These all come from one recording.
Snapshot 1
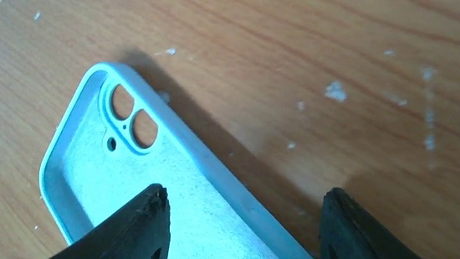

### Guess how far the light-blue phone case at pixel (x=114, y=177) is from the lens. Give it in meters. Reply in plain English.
The light-blue phone case at pixel (x=114, y=177) sits about 0.139 m away.

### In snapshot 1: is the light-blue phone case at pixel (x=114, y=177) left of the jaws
yes

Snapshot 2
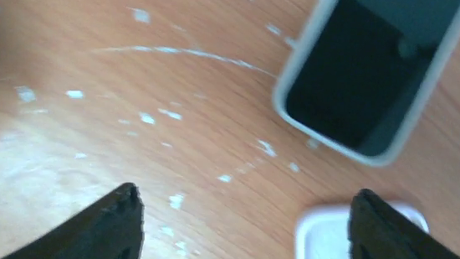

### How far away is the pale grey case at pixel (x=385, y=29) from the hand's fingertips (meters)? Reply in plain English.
roughly 0.132 m

